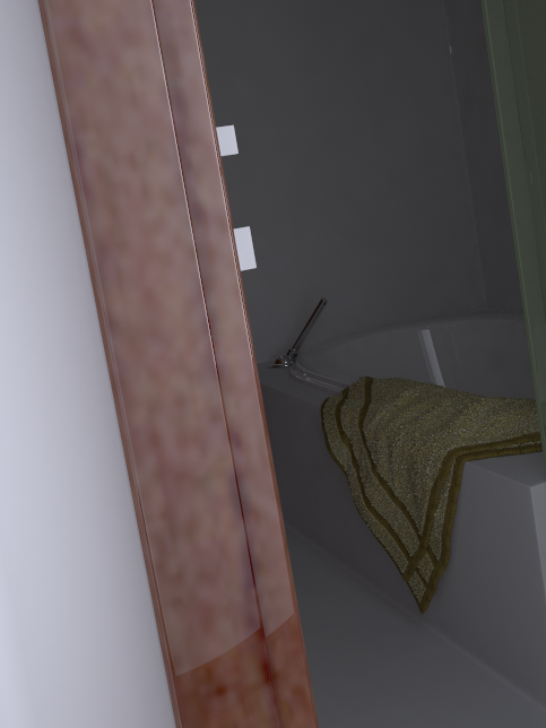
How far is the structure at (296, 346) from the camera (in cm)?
332.7
